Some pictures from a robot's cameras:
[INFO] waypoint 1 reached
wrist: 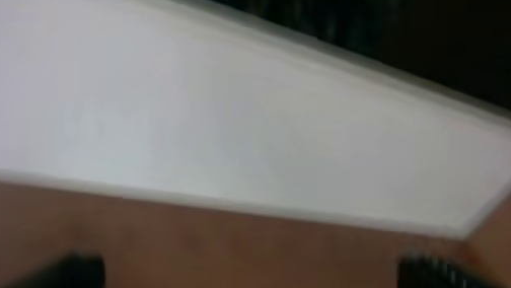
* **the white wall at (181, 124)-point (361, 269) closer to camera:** The white wall at (181, 124).
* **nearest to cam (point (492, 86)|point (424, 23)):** Point (424, 23).
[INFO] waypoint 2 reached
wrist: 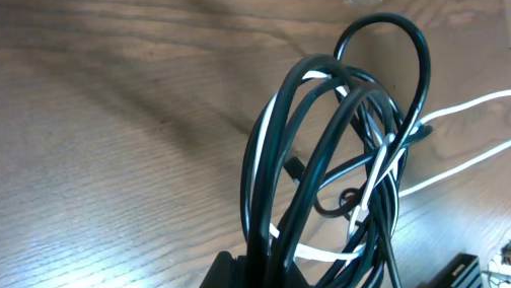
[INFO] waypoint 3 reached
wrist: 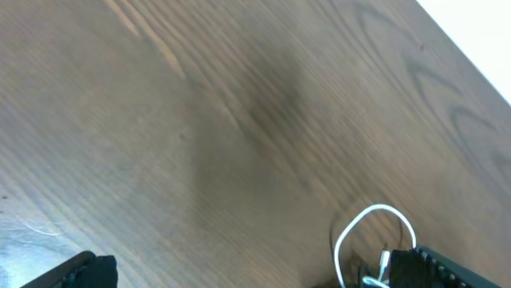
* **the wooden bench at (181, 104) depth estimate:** 34 cm.
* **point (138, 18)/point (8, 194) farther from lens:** Point (138, 18).
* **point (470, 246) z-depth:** 44 cm.
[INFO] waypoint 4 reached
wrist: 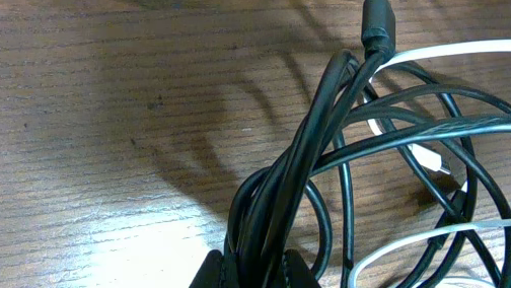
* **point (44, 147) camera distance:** 13 cm.
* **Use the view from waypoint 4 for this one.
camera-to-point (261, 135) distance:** 15 cm.
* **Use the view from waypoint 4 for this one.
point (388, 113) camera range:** 13 cm.
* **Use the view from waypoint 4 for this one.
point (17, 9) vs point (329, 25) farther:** Point (329, 25).
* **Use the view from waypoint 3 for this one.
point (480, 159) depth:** 48 cm.
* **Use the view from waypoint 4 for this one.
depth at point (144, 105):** 14 cm.
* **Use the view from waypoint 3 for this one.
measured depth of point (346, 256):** 37 cm.
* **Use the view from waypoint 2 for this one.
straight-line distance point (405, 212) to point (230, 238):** 29 cm.
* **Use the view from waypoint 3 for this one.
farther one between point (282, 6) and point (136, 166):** Point (282, 6).
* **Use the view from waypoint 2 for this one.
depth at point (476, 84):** 62 cm.
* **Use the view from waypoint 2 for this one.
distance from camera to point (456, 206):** 55 cm.
